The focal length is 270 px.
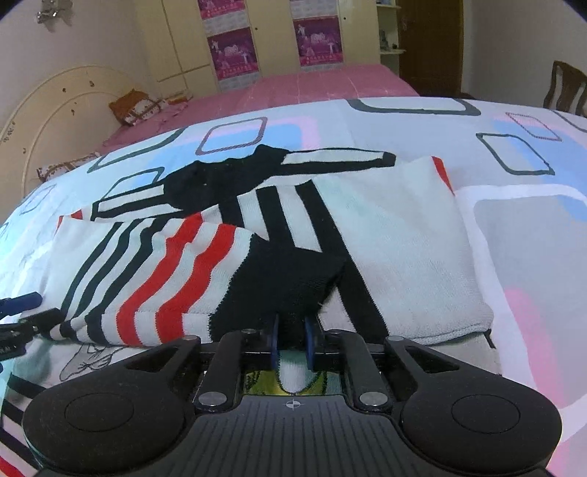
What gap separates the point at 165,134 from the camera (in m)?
0.477

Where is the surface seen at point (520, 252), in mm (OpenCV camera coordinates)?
(192, -1, 174)

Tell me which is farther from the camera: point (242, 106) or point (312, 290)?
point (242, 106)

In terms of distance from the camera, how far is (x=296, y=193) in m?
0.244

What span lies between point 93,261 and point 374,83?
1.483 m

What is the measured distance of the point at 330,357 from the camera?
0.290ft

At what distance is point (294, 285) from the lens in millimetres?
173

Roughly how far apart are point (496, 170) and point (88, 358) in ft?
1.500

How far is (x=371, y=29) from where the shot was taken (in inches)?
66.36

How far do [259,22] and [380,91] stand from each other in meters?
1.408

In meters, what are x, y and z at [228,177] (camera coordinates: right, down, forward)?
(-0.075, -0.086, 0.295)

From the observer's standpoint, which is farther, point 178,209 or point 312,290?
point 178,209

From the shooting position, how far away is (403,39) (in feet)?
6.465

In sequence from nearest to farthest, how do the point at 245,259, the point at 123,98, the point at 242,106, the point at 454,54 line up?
1. the point at 245,259
2. the point at 242,106
3. the point at 123,98
4. the point at 454,54

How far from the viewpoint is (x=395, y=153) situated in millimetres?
291

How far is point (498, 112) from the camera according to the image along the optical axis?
0.371 meters

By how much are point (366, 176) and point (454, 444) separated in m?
0.245

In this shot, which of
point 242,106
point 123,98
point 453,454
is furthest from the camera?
point 123,98

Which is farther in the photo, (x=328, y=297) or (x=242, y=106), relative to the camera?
(x=242, y=106)

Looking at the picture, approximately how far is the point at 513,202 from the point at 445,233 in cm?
11.7

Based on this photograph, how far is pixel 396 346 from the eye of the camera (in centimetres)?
8.3

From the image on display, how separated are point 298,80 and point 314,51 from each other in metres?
0.805

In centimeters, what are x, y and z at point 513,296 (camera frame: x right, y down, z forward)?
(16.0, 3.1, 15.1)
